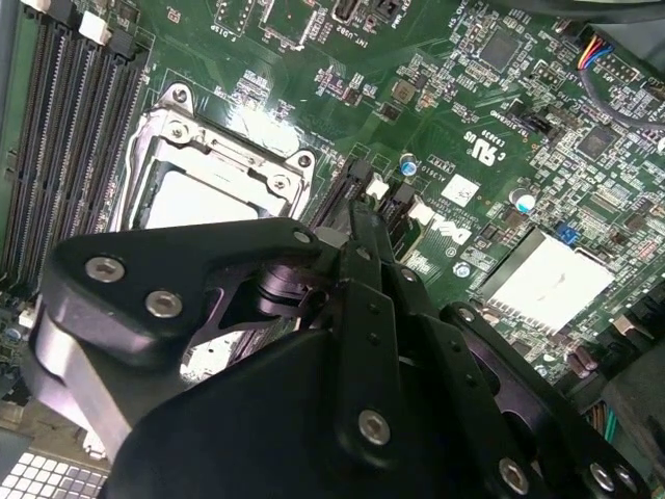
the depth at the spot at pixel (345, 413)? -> ~2.6 in
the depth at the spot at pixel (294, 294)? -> ~4.6 in
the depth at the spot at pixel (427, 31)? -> ~6.0 in
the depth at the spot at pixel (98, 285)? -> ~2.7 in
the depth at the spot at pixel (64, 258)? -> ~2.8 in
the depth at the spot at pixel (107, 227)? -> ~7.7 in
